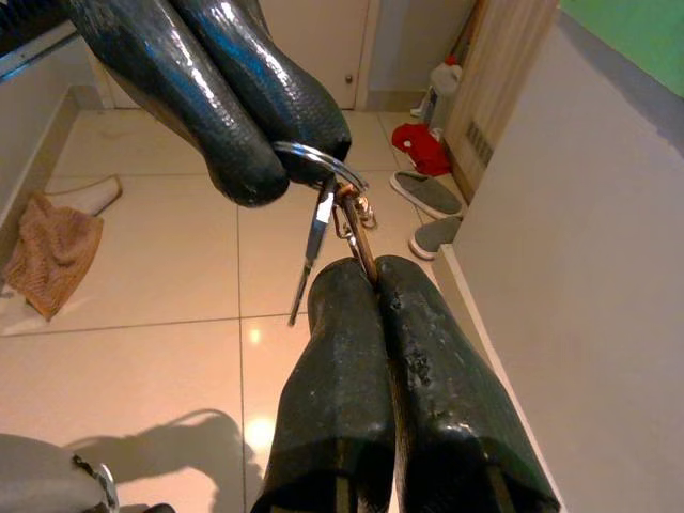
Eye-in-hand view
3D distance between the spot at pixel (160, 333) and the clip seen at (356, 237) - 93.8 cm
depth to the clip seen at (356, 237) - 8.9 cm
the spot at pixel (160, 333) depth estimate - 92.0 cm
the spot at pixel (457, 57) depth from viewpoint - 132.3 cm
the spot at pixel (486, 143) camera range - 106.3 cm
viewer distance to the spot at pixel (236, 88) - 8.3 cm
